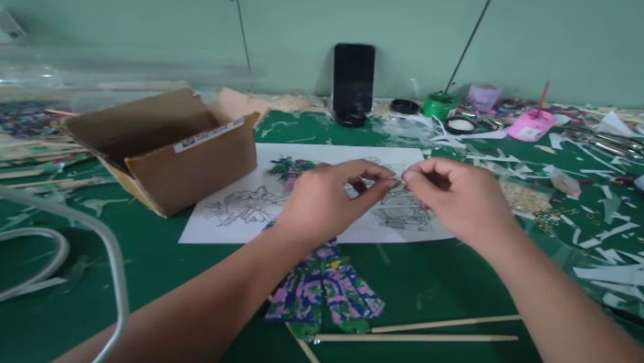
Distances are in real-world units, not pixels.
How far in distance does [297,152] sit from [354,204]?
19.7cm

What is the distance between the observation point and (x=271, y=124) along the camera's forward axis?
1.621ft

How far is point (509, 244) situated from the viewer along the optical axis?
212mm

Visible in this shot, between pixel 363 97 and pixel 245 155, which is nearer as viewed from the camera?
pixel 245 155

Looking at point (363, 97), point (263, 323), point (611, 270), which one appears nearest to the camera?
point (263, 323)

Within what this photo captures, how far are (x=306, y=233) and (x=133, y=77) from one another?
0.55m

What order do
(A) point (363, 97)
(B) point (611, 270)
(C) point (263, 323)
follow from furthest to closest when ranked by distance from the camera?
(A) point (363, 97) > (B) point (611, 270) > (C) point (263, 323)

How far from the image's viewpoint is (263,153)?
0.42 m

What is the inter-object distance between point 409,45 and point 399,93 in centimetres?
11.9

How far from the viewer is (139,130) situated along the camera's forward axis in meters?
0.32

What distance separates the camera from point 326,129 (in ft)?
1.60

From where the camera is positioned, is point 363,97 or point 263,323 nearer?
point 263,323

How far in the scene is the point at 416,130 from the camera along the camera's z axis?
49.9 centimetres

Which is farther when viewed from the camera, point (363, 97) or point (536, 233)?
point (363, 97)

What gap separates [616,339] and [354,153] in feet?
1.12

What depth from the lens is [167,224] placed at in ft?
1.08

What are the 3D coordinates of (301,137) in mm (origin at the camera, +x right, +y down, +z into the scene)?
(-31, -94, 470)

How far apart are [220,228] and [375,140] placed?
28.8 cm

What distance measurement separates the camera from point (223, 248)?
0.30 m

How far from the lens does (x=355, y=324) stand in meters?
0.25

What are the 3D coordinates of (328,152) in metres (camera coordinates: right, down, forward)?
(0.010, -0.056, 0.432)

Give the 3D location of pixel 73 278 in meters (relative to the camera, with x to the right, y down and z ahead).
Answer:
(-0.221, 0.114, 0.283)

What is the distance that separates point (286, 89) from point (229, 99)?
270 mm
